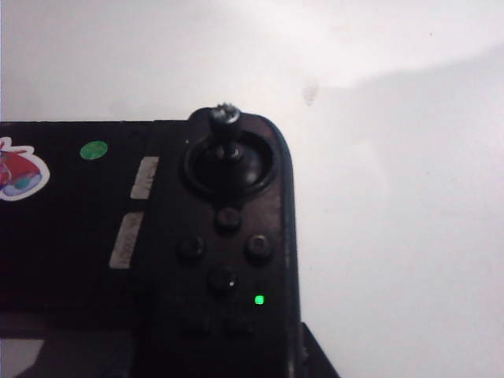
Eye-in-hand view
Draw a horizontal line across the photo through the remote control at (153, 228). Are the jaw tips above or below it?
below
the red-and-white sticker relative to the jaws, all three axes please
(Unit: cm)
left by 7.2, up by 2.0 and forward by 4.5
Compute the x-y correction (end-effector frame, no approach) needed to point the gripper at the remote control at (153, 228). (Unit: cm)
left by 1.9 and up by 2.3
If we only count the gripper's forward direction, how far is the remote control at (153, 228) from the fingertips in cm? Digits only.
1.3
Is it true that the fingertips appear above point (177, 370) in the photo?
yes
